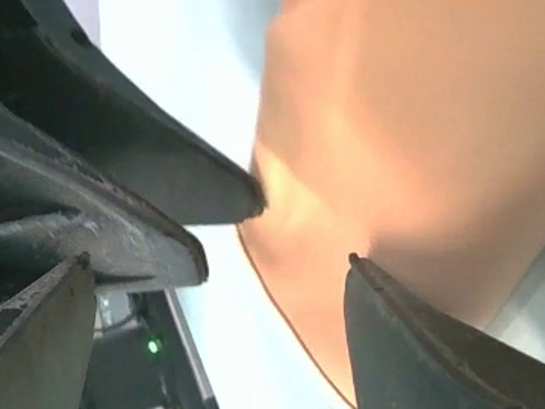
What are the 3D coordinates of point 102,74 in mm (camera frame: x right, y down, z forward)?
(-53, -40, 198)

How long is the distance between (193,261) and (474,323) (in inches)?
2.67

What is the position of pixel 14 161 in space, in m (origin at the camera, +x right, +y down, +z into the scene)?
(-0.068, -0.011, 0.167)

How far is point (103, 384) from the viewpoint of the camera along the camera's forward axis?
1.488ft

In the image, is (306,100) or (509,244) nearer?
(509,244)

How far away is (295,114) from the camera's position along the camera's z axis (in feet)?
0.52

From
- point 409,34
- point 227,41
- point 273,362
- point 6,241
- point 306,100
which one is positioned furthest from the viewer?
point 273,362

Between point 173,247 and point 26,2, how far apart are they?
9.5 cm

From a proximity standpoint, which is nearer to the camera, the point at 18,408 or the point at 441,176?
the point at 18,408

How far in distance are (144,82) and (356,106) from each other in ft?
1.00

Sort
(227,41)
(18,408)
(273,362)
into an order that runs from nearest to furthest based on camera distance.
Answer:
(18,408), (227,41), (273,362)

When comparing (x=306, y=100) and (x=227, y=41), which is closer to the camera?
(x=306, y=100)

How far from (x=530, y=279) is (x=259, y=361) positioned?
194 mm

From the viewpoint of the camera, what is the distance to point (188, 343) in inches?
17.51

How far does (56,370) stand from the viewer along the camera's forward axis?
4.36 inches

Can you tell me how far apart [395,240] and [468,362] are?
0.164 feet

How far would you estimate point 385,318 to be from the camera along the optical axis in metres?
0.11

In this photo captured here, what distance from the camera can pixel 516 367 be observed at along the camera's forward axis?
0.09 metres

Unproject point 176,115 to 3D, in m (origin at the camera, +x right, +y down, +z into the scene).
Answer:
(-0.053, -0.049, 0.356)

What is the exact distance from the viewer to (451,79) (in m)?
0.11

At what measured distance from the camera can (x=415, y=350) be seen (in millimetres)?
97

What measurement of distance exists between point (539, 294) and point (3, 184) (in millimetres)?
133

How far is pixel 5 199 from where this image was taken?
0.17 m
